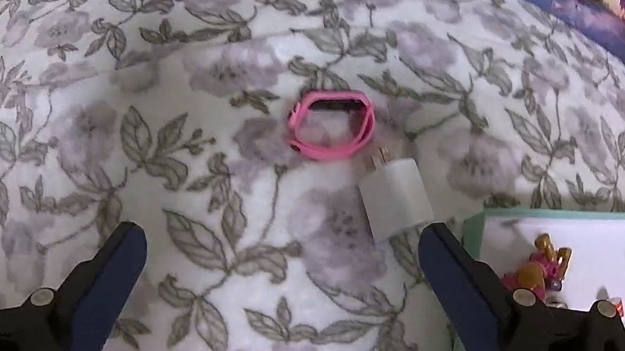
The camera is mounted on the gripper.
Tell me if the pink rubbery wristband is wider than 0.08 meters.
no
What's the depth of the pink rubbery wristband in this frame? A rough figure will do.
From where the picture was taken, the pink rubbery wristband is about 0.24 meters away.
Please give distance of the pink rubbery wristband seen at column 357, row 101 from the floral blanket seen at column 122, row 66. A rough figure will do.
Straight-line distance, the pink rubbery wristband seen at column 357, row 101 to the floral blanket seen at column 122, row 66: 0.20 meters.
